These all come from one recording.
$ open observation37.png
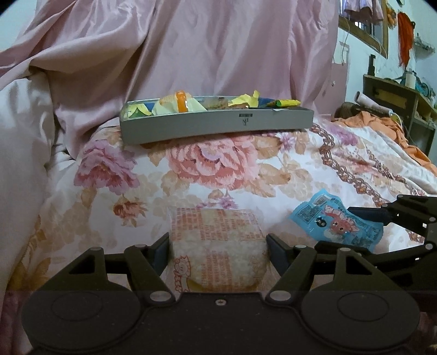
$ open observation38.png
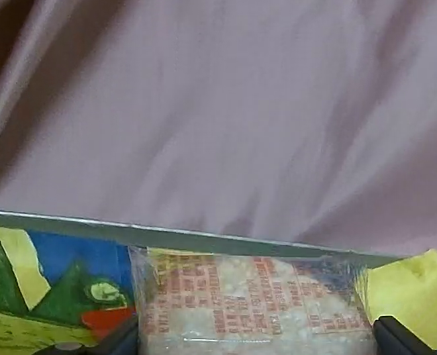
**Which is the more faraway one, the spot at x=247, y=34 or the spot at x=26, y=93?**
The spot at x=247, y=34.

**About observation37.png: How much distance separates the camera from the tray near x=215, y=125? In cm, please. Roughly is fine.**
28cm.

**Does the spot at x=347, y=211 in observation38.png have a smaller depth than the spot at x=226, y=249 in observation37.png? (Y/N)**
N.

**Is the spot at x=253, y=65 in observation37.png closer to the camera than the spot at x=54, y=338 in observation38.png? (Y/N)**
N.

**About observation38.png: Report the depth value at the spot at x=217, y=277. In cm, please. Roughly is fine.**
14cm.

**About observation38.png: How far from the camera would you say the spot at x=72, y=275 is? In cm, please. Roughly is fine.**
28cm.

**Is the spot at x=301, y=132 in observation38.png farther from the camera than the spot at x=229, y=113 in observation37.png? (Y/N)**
Y.

